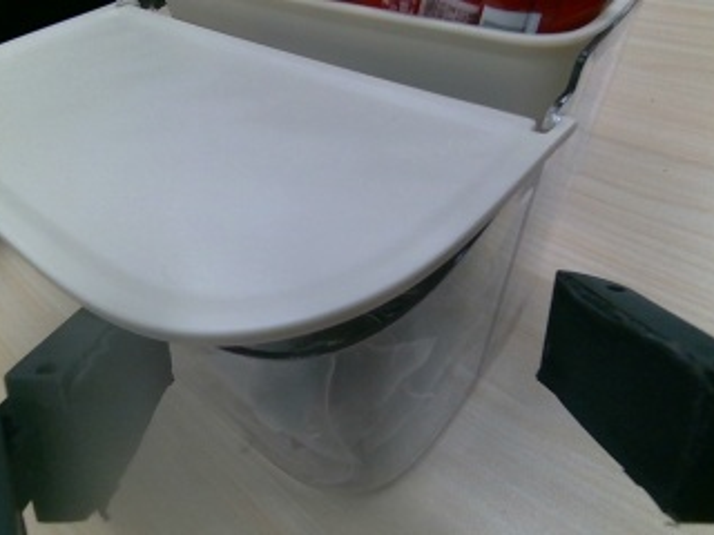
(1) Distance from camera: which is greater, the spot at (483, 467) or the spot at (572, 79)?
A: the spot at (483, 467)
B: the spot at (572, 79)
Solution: A
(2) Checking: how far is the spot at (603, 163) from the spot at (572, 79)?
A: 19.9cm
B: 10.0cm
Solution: A
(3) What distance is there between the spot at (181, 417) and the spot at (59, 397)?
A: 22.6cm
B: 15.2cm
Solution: B
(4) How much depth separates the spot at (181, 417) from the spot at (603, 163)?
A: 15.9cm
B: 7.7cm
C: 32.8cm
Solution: B
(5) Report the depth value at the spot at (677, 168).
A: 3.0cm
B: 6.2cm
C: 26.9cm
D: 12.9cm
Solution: C
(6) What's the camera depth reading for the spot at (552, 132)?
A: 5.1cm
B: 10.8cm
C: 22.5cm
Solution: B
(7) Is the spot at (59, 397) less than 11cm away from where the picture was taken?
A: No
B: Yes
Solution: B
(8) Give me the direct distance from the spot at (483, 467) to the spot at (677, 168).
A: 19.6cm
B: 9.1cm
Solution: A
